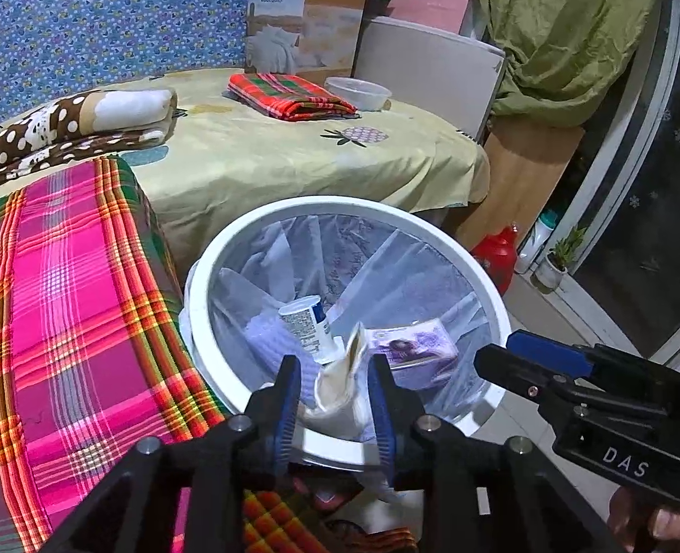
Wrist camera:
Please tell me the depth of the surface at (x=420, y=232) as seen from the camera. Answer in a sentence.
The depth of the surface at (x=420, y=232) is 29.5 cm.
Find the distance between the surface at (x=143, y=72) and the camera. Answer in a sentence.
The camera sees the surface at (x=143, y=72) at a depth of 84.8 cm.
which of the surface at (x=122, y=452) and the surface at (x=149, y=78) does the camera see from farther away
Answer in a sentence.
Of the surface at (x=122, y=452) and the surface at (x=149, y=78), the one with the larger depth is the surface at (x=149, y=78).
Is it the case that the surface at (x=502, y=324) lies farther from the camera than the surface at (x=498, y=456)?
yes
For this image, is the surface at (x=170, y=164) less than 30 cm away from the camera?
no
How long would a straight line from the surface at (x=502, y=324) to the surface at (x=170, y=164) be? Answer in a sentence.
A straight line from the surface at (x=502, y=324) to the surface at (x=170, y=164) would be 51.5 cm long.
